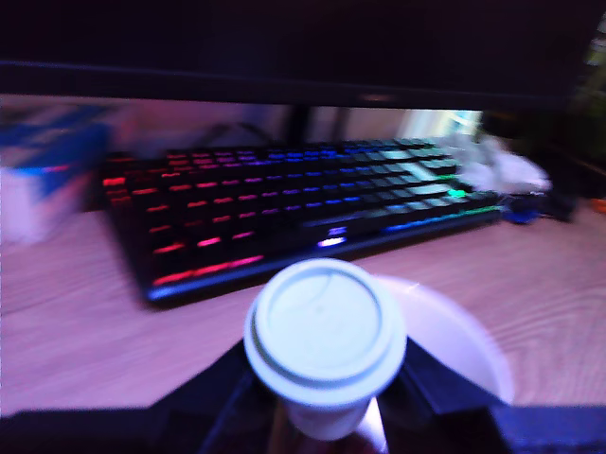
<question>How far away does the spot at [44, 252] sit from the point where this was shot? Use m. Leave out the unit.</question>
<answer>0.276</answer>
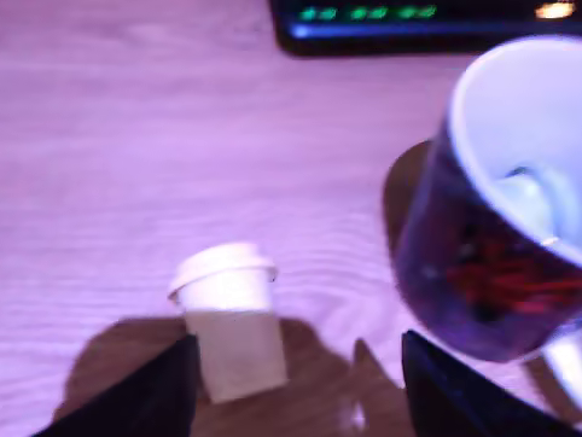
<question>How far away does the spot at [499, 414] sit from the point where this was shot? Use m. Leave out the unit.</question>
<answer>0.087</answer>
